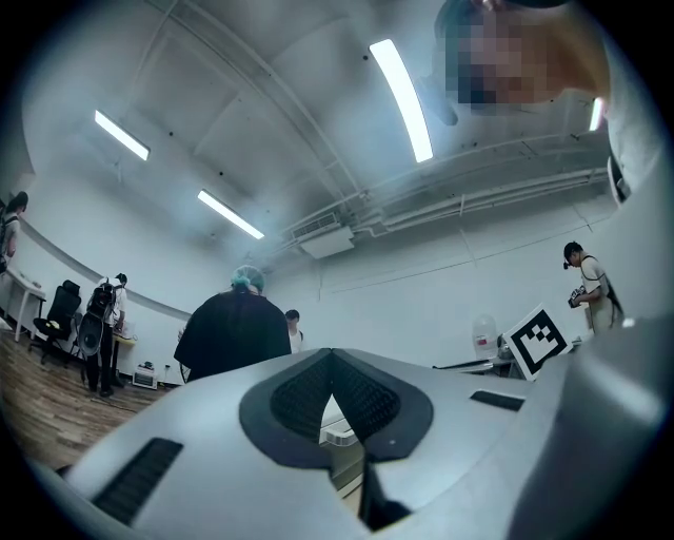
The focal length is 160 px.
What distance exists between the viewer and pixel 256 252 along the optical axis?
3756 millimetres

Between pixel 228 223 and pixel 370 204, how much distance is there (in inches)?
115.53

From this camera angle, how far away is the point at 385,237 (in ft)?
9.426

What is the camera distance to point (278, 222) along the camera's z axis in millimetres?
3151

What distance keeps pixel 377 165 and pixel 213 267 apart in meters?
3.844

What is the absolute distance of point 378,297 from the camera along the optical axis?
97.94 inches

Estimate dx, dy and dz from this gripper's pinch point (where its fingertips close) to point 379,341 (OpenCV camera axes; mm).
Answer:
(665, 1016, 2087)

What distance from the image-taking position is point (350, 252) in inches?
125.58

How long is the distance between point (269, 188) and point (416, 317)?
3.148 metres

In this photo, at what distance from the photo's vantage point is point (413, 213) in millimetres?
2022

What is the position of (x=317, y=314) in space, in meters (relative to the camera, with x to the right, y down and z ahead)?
(-0.326, 0.873, 2.973)

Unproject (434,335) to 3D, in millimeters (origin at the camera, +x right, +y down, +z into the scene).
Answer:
(1345, 895, 1837)

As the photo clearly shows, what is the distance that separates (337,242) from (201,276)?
2.945 meters

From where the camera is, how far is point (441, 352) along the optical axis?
170.3 cm

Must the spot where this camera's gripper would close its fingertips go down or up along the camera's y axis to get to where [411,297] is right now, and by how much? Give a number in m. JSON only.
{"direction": "down", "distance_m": 0.371}

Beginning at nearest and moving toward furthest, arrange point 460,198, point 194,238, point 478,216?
1. point 460,198
2. point 478,216
3. point 194,238

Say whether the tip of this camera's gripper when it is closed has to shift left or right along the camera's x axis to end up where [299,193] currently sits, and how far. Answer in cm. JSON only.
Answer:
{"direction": "left", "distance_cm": 62.1}

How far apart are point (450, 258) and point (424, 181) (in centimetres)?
140.9

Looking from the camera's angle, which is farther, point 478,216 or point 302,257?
point 302,257

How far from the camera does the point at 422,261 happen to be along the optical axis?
2.326 m

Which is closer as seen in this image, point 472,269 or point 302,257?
point 472,269

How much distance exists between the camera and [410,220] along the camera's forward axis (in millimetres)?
2199

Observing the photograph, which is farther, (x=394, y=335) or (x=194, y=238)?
(x=194, y=238)

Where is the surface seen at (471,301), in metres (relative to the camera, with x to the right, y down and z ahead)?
(1.851, 0.428, 1.734)

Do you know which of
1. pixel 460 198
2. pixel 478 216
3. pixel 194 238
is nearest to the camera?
pixel 460 198

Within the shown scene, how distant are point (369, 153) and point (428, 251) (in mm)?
1777

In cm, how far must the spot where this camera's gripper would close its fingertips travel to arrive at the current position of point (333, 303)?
284.8
